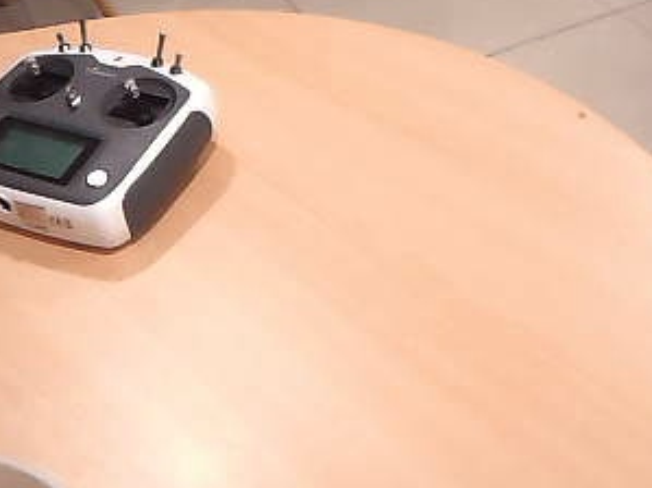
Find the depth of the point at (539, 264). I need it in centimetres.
Roughly 60.3 centimetres.
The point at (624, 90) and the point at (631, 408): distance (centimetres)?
Roughly 170.0 centimetres.
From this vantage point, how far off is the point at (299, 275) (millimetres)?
Roughly 611 millimetres.
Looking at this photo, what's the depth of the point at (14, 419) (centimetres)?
Roughly 54.1 centimetres.
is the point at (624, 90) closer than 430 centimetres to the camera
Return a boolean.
True
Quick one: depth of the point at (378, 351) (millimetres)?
Roughly 561 millimetres.
